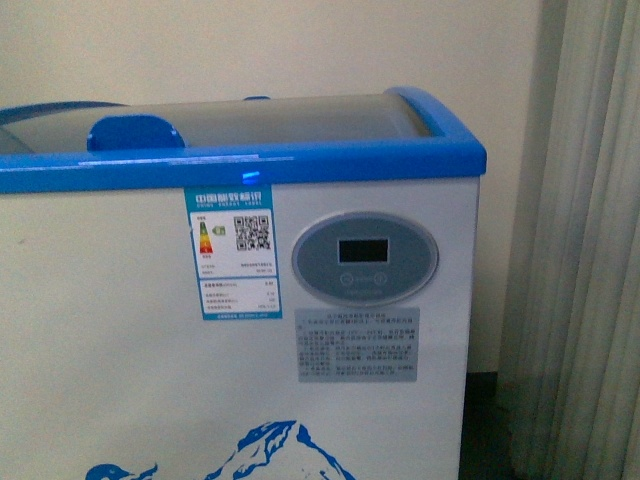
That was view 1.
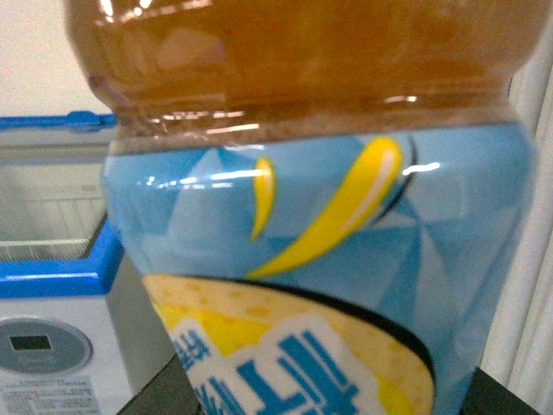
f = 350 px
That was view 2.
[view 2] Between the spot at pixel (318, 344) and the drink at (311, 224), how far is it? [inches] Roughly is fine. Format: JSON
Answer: {"value_in": 3}
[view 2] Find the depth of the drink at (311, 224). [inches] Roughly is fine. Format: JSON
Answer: {"value_in": 6}
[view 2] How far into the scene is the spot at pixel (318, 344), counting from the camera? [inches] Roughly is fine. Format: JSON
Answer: {"value_in": 3}
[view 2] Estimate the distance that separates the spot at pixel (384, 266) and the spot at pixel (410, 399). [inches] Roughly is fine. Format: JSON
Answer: {"value_in": 2}
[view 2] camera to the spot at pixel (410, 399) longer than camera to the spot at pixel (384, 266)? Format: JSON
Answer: {"value": false}
